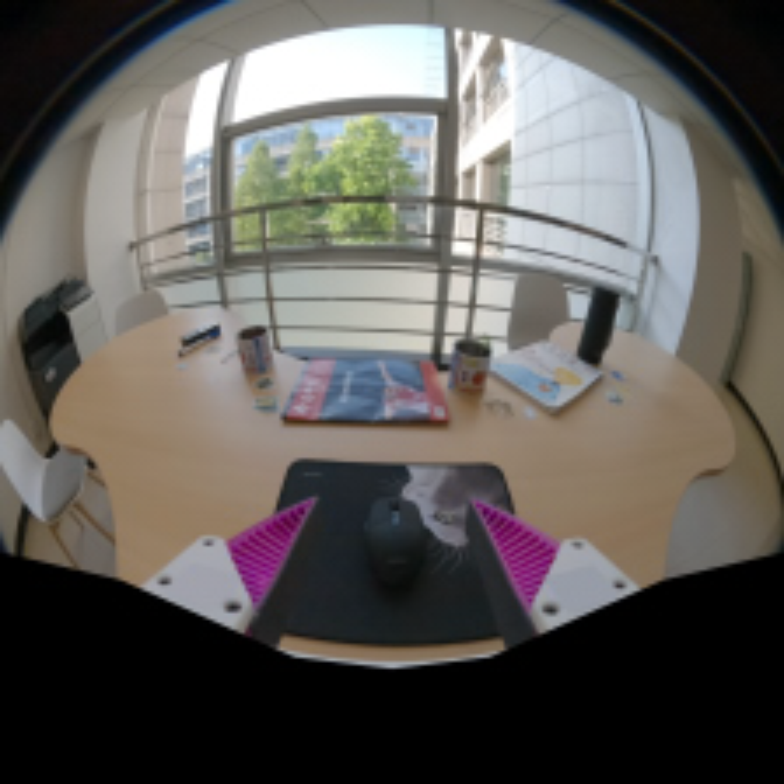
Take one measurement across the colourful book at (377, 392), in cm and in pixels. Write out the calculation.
True size ≈ 28.2 cm
Endpoints: (292, 392), (442, 392)
Size in pixels = 442 − 292 = 150 px
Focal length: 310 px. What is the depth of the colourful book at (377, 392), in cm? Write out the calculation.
Depth = focal length × true size / size in pixels = 310 × 28.2 / 150 = 58.3 cm
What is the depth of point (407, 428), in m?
0.489
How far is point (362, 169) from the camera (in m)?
1.459
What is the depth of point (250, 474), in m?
0.393
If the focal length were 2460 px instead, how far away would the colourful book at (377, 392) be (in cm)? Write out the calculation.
Depth = focal length × true size / size in pixels = 2460 × 28.2 / 150 = 462.5 cm
